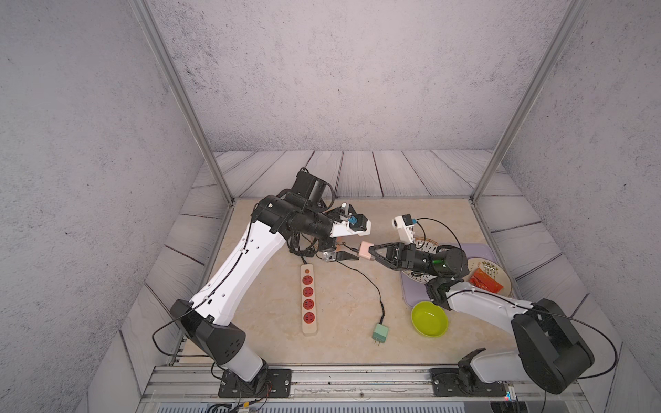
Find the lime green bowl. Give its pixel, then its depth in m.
(430, 320), 0.866 m
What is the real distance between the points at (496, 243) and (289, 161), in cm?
95.8
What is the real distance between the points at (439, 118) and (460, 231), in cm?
47.4
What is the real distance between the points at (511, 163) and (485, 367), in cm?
76.8
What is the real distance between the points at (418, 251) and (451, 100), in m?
0.600
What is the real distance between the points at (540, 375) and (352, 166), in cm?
89.8
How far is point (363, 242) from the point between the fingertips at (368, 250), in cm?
2.5
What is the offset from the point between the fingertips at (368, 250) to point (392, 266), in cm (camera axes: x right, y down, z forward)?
5.7, 3.8, -1.7
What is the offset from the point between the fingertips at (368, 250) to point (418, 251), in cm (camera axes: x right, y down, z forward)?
12.7, 0.4, 1.0
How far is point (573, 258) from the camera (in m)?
0.754
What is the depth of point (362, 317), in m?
0.878
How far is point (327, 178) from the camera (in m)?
1.186
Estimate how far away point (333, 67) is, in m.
0.847
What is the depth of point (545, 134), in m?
0.852
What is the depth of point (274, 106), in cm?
94.0
